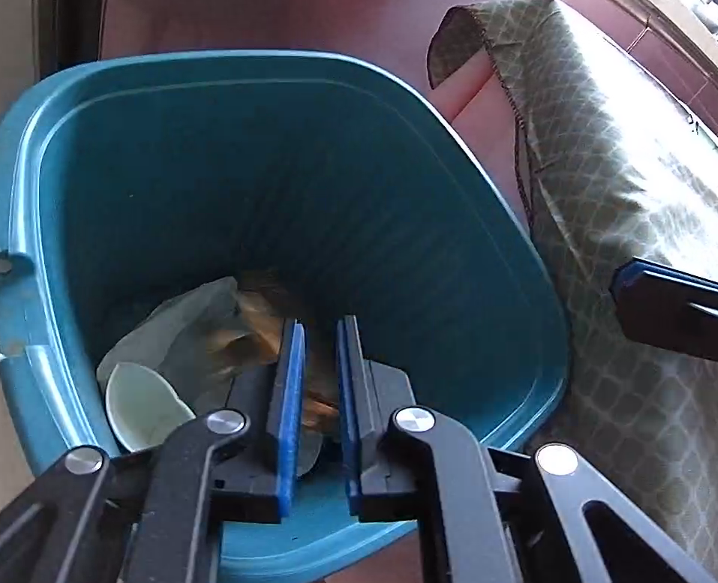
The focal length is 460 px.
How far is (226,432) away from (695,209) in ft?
0.838

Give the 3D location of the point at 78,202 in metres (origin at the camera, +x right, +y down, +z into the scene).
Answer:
(-0.124, -0.035, 0.177)

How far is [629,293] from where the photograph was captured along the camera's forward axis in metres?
0.129

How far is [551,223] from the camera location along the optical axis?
0.199m

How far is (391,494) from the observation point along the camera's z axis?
72mm

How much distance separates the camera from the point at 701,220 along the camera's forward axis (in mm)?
203

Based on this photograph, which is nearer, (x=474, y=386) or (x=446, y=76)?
(x=474, y=386)

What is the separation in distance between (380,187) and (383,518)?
0.194 meters

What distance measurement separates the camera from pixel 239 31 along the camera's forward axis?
41.0 centimetres

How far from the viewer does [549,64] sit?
25.0cm

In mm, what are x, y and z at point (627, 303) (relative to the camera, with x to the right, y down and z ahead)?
(86, 7, 131)

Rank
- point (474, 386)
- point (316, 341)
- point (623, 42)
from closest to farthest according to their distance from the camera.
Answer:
point (474, 386) → point (316, 341) → point (623, 42)

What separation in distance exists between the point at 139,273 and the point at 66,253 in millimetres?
78

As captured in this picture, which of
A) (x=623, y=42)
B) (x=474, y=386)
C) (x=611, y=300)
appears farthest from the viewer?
(x=623, y=42)

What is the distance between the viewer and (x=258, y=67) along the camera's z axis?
7.19 inches

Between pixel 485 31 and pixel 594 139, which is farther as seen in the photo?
pixel 485 31

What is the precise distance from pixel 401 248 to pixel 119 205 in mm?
146

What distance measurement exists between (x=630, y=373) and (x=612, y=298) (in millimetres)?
28

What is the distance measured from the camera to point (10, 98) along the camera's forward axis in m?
0.292

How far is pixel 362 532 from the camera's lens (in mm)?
113

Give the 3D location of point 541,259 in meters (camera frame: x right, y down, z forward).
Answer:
(0.079, -0.012, 0.191)

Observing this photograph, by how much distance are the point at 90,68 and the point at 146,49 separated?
12.93 inches

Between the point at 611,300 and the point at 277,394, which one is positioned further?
the point at 611,300
